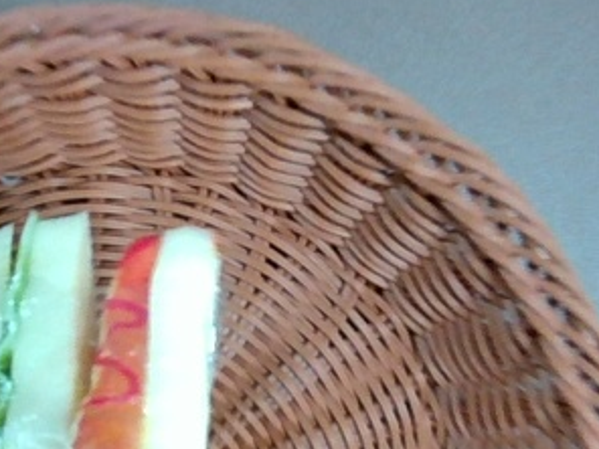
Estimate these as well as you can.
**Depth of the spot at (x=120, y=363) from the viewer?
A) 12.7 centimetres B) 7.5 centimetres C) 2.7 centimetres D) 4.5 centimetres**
A)

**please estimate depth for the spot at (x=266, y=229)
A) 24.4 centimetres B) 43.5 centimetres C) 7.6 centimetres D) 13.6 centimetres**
A)

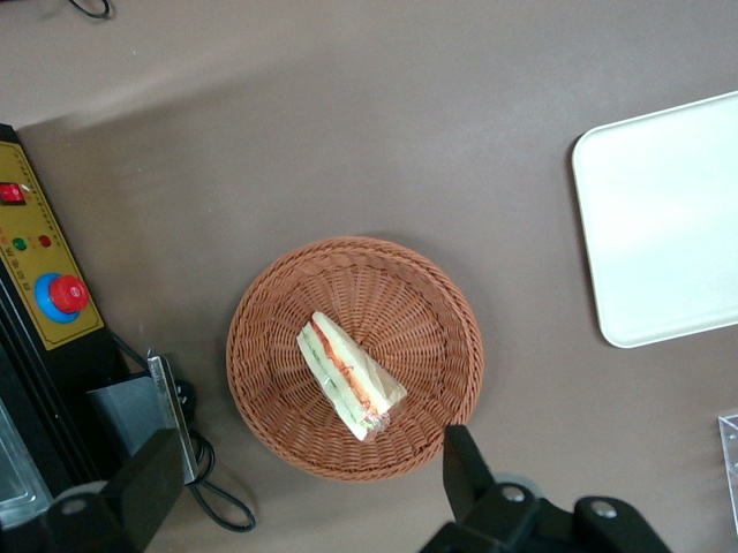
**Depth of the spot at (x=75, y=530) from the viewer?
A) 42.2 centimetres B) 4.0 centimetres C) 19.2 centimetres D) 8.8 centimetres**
D)

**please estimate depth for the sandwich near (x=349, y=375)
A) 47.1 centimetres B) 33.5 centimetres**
A)

